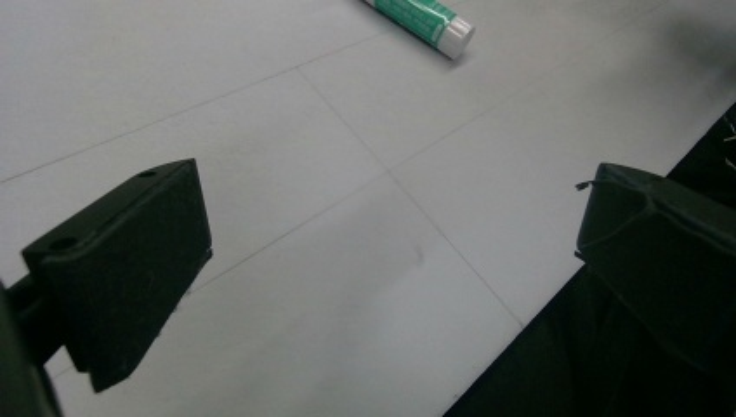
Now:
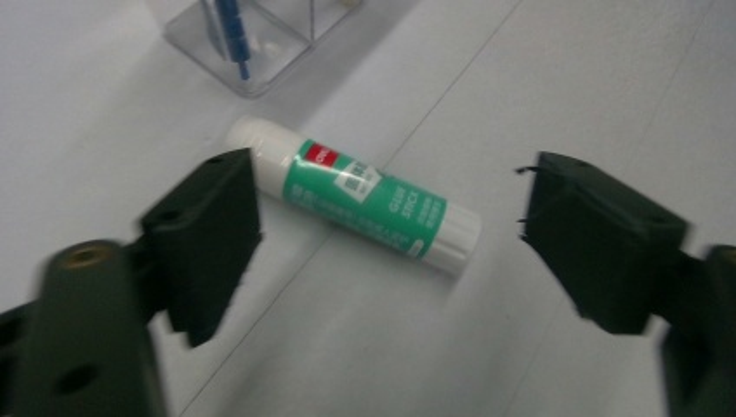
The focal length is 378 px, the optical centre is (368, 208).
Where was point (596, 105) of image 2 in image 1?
[559, 31]
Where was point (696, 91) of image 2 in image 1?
[626, 45]
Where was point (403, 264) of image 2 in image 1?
[426, 53]
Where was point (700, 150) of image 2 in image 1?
[618, 69]
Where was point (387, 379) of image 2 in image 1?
[404, 90]
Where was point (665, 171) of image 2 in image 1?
[593, 70]
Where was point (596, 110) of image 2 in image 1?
[558, 33]
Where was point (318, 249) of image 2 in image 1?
[382, 33]
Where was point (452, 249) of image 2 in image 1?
[455, 35]
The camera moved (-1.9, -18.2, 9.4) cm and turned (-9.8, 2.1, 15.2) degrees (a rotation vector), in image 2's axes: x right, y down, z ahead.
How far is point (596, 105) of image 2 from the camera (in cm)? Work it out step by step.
Match in image 1: (559, 31)
Lens distortion: small
Without the rotation = (559, 31) rotated by (9.8, -2.1, -15.2) degrees = (496, -100)
Shift in y = -100 − 105 = -205 px
Pixels from centre = -100 − 208 = -308 px
Depth = (focal length × move down − pixels from centre × move ahead) ÷ shift = (378 × (-18.2) − (-308) × 9.4) ÷ (-205) = (-6879.6 − (-2895.2)) ÷ (-205) = -3984.4 ÷ (-205) = 19.4 cm
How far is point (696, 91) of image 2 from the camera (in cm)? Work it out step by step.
Match in image 1: (626, 45)
Lens distortion: small
Without the rotation = (626, 45) rotated by (9.8, -2.1, -15.2) degrees = (569, -102)
Shift in y = -102 − 91 = -193 px
Pixels from centre = -102 − 208 = -310 px
Depth = (focal length × move down − pixels from centre × move ahead) ÷ shift = (378 × (-18.2) − (-310) × 9.4) ÷ (-193) = (-6879.6 − (-2914)) ÷ (-193) = -3965.6 ÷ (-193) = 20.5 cm
